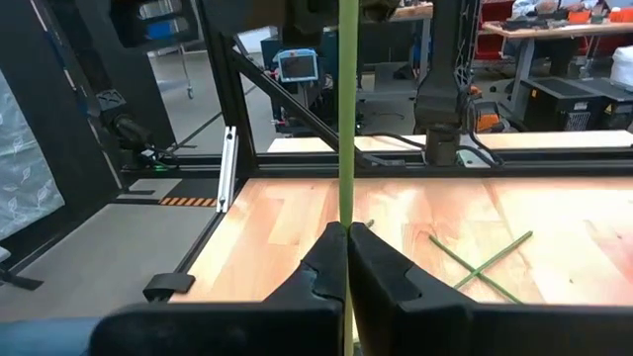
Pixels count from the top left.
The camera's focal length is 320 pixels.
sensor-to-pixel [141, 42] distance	151 mm
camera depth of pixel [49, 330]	520 mm
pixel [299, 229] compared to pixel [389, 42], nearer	pixel [299, 229]
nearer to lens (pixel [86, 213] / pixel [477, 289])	pixel [477, 289]
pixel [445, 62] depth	468 mm
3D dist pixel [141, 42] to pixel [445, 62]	431 mm
